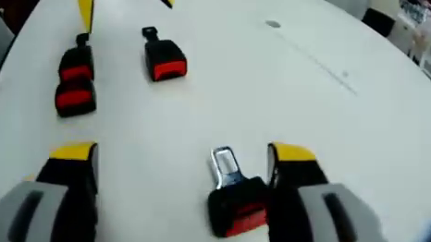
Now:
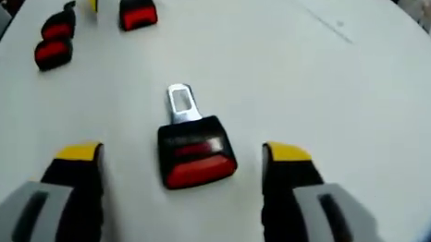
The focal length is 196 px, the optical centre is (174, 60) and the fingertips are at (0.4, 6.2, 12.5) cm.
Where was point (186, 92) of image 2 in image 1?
[228, 155]
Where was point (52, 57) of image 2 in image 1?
[75, 106]
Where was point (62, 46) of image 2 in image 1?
[86, 95]
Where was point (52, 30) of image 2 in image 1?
[71, 70]
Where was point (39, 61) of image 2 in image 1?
[60, 107]
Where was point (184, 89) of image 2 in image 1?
[227, 152]
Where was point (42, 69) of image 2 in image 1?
[61, 115]
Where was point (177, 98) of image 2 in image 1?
[221, 160]
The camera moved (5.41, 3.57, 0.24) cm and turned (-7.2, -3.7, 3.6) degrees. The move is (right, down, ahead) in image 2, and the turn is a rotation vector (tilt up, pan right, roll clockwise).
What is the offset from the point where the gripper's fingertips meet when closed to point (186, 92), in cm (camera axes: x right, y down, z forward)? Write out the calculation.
In image 1: (228, 155)
Lens distortion: too large to triangulate
Depth by eye ~ 17.6 cm
Right of the camera = (x - centre x) * depth / focal length = (186 - 174) * 17.6 / 196 = 1.1 cm
Down from the camera = (y - centre y) * depth / focal length = (92 - 60) * 17.6 / 196 = 2.9 cm
From the fingertips = (right, down, depth) - fingertips = (1.1, 2.9, 17.6) - (0.4, 6.2, 12.5) = (0.7, -3.3, 5.1) cm
Between the fingers? no
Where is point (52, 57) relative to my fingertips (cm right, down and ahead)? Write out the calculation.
In image 1: (75, 106)
Lens distortion: too large to triangulate
Depth by eye ~ 20.8 cm
Right of the camera ~ -15.1 cm
Down from the camera ~ -0.3 cm
From the fingertips = (right, down, depth) - fingertips = (-15.1, -0.3, 20.8) - (0.4, 6.2, 12.5) = (-15.5, -6.5, 8.3) cm
Between the fingers? no
